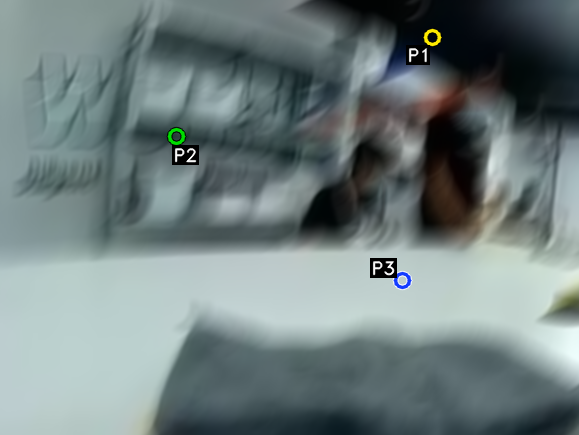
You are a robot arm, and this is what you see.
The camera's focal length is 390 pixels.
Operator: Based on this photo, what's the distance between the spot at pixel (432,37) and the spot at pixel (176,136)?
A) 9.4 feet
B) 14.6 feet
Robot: A
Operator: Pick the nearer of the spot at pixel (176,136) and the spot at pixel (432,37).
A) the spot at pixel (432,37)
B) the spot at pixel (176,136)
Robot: B
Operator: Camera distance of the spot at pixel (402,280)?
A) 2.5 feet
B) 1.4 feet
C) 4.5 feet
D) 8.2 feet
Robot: A
